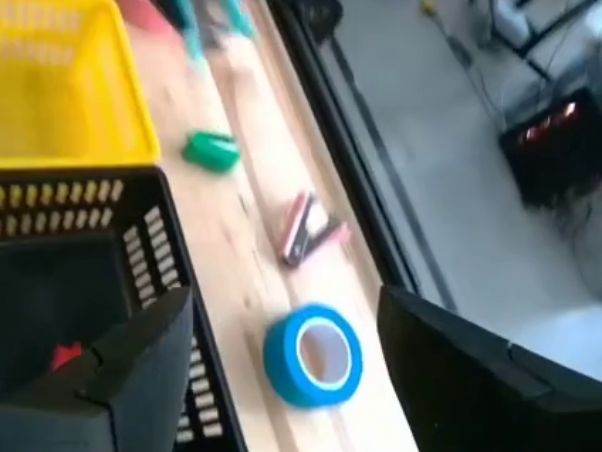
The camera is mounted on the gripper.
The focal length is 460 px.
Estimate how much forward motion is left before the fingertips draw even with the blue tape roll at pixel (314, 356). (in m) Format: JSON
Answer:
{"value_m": 0.156}
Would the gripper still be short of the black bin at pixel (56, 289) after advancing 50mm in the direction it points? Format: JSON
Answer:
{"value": true}
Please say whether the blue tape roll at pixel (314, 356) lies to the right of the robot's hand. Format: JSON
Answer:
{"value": true}
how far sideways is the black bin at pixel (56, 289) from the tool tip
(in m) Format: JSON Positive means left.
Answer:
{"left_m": 0.110}
